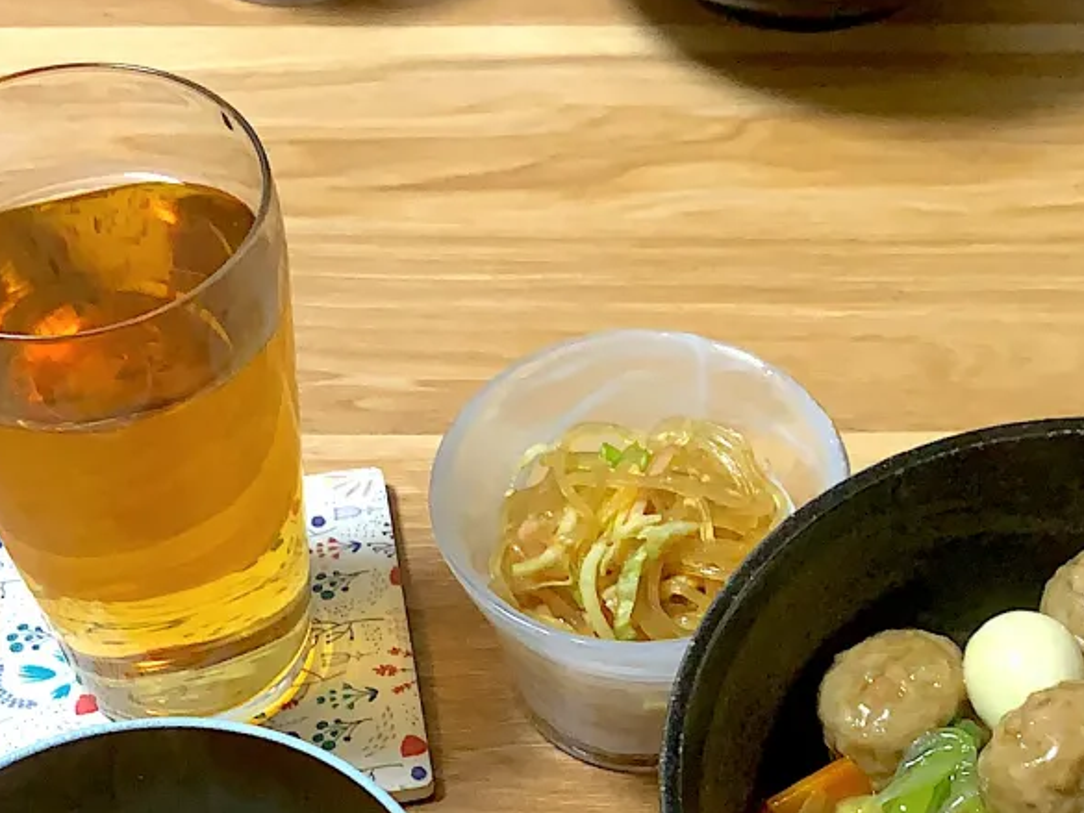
In this image, the depth of pixel [907, 506] is roughly 512mm.
In this image, the depth of the clear drinking glass at [113, 371] is roughly 488mm.
In this image, the depth of the clear plastic container at [625, 393] is roughly 584mm.
In this image, the depth of the floral pattern coaster at [332, 691] is roughly 570mm.
In this image, the depth of pixel [139, 254] is roughly 525mm.
In this image, the depth of pixel [86, 160] is roughly 533mm.
